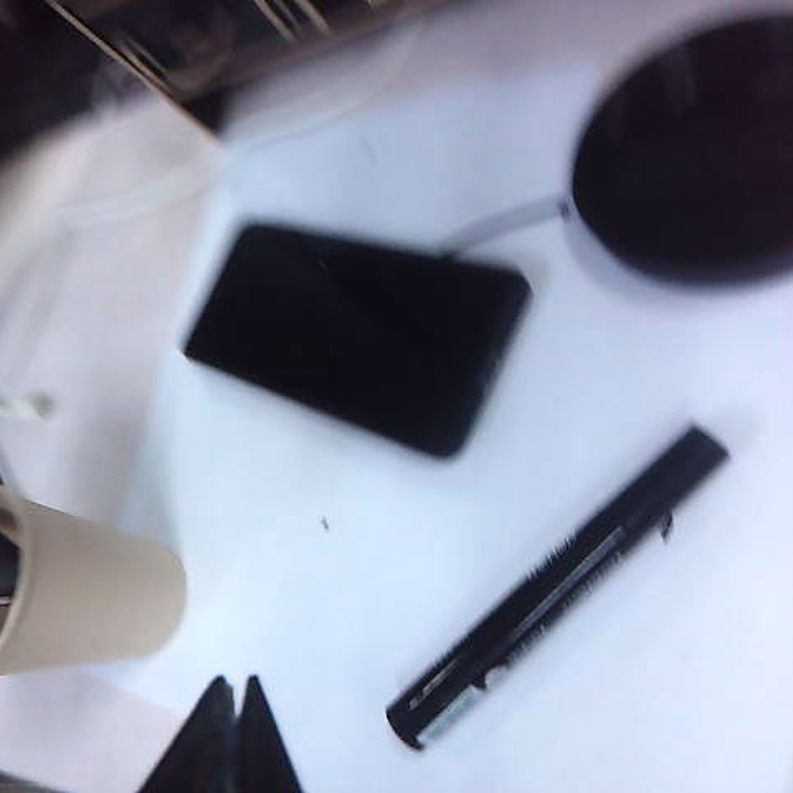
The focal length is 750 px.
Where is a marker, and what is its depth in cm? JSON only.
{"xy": [559, 585], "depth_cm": 23.7}
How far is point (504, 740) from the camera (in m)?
0.24
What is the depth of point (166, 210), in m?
0.45
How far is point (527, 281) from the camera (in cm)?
28.5
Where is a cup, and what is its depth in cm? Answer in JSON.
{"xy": [47, 603], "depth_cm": 27.8}
